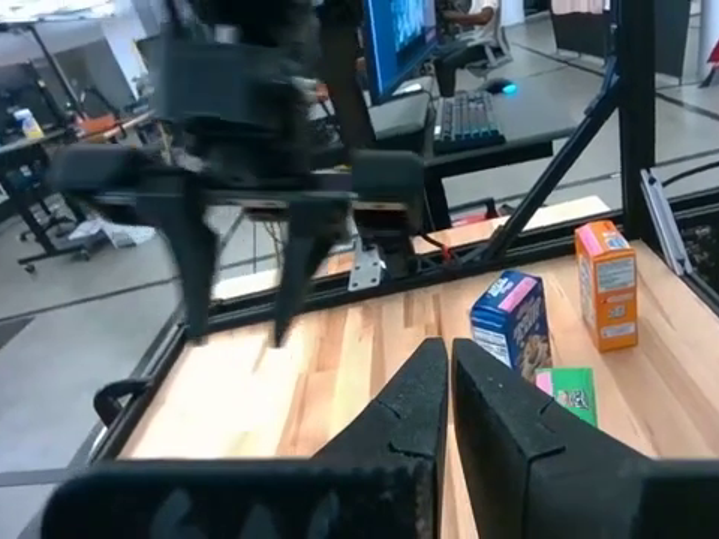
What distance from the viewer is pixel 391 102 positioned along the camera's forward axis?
1.285m

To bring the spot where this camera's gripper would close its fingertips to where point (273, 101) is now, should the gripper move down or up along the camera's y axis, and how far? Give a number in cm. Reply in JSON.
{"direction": "up", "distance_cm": 9.4}

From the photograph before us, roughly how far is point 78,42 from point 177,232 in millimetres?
5609

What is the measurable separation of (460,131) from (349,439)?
3.654ft

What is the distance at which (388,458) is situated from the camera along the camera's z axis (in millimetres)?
57

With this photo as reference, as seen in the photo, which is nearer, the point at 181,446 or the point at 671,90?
the point at 181,446

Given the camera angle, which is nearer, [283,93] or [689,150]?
[283,93]

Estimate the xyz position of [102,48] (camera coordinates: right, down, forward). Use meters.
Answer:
(-2.464, -2.132, 4.908)

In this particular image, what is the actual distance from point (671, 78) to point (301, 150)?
202.69 inches

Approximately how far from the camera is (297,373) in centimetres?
64.8

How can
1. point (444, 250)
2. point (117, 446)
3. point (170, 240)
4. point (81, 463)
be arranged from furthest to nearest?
point (81, 463), point (444, 250), point (117, 446), point (170, 240)

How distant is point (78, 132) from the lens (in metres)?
4.466

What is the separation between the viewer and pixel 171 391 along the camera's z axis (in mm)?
701

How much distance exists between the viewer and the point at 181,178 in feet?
0.844

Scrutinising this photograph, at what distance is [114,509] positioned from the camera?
3.8 cm

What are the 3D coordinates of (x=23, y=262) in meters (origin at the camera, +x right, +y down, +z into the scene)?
(-2.901, -0.057, 4.456)

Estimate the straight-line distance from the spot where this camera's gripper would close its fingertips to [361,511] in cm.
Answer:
7.5

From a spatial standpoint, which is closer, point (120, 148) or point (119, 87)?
point (120, 148)

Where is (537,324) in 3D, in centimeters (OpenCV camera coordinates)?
(17.8, 5.5, 47.1)

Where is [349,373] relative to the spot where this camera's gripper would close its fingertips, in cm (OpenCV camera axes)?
(-3.1, 11.2, 50.8)

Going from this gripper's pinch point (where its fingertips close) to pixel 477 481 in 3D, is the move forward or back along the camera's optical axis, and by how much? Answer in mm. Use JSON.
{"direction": "back", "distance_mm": 29}

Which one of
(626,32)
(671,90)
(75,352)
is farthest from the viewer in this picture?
(671,90)

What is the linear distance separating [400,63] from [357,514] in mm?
1118

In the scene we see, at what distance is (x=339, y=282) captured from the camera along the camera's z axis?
2.622ft

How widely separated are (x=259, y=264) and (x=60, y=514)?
3.251m

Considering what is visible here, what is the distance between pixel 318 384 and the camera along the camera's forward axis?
2.024ft

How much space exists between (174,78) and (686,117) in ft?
13.510
